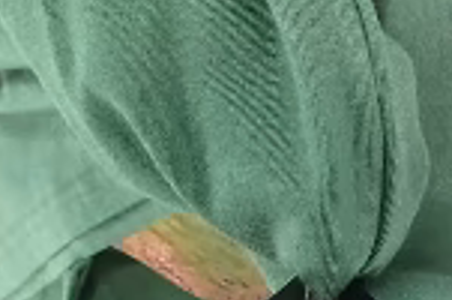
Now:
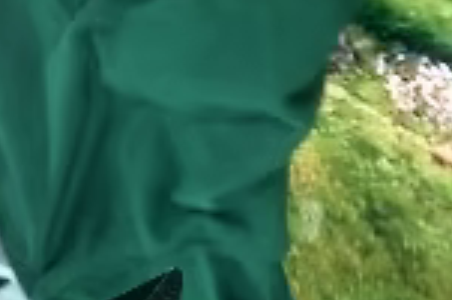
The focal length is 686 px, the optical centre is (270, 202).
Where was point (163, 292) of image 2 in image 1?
on the gripper
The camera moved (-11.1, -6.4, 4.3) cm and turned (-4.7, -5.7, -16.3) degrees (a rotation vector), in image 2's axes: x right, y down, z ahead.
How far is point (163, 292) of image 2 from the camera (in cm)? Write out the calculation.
Match in image 1: it moves with the camera, so can't triangulate
Depth ≈ 15.6 cm
